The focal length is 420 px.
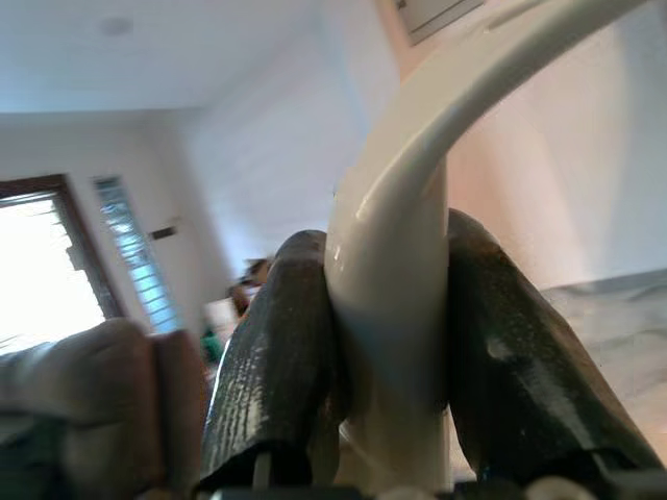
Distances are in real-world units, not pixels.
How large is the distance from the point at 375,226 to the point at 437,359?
26 millimetres

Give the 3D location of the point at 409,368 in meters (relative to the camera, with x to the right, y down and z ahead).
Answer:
(0.012, 0.020, 0.069)

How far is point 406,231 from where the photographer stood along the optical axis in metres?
0.06

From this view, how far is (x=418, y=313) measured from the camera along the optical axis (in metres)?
0.07

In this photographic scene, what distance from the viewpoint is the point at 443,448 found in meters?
0.08

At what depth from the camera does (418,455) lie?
0.08m

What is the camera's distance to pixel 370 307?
65mm

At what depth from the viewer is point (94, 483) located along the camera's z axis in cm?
87.9

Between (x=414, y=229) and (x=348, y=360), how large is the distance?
25 mm

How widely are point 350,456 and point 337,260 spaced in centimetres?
3.9

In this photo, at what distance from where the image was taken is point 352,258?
2.50 inches

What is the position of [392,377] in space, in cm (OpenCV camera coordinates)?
(1.0, 2.2, 7.0)

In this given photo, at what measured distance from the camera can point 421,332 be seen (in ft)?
0.22

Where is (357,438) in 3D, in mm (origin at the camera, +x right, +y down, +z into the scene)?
(4, 35, 77)

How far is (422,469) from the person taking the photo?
79 mm
